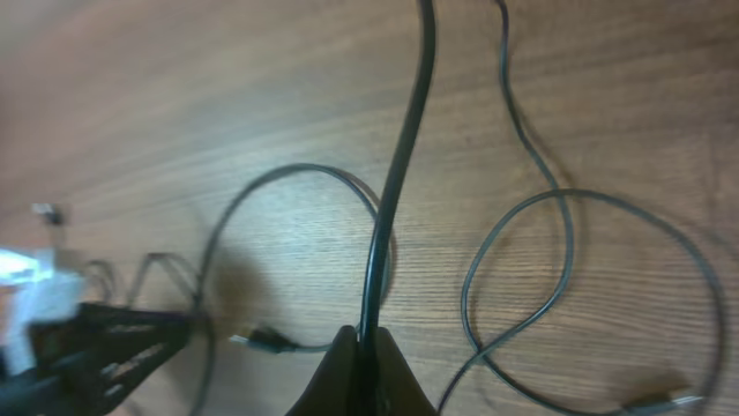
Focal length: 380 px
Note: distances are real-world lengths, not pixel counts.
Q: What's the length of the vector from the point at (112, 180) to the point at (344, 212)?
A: 12.1in
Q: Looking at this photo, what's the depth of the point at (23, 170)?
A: 20.6in
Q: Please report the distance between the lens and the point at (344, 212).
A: 11.1in
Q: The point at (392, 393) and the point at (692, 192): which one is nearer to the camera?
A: the point at (392, 393)
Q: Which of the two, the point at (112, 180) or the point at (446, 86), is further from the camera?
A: the point at (112, 180)
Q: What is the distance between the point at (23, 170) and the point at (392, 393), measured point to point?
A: 26.6in
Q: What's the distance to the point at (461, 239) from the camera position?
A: 9.5in
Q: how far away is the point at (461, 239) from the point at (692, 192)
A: 4.8in
